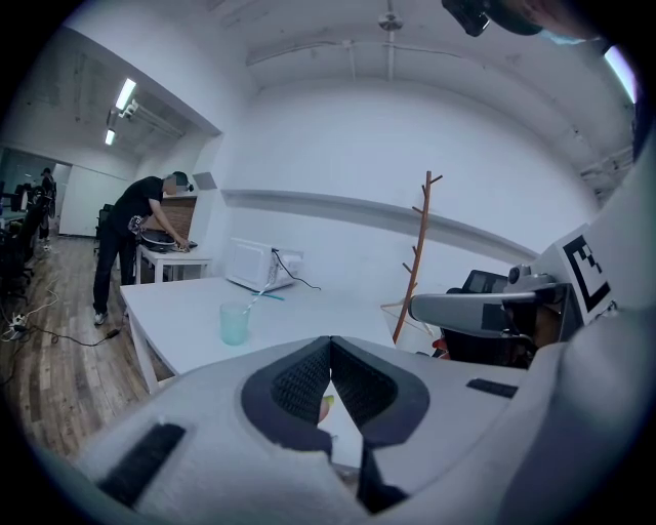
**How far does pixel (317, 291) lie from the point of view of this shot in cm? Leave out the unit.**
108.9

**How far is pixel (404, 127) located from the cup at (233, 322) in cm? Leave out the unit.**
175.1

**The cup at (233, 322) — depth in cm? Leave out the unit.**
33.1

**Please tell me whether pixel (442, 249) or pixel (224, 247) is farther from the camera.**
pixel (224, 247)

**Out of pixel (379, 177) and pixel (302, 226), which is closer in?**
pixel (379, 177)

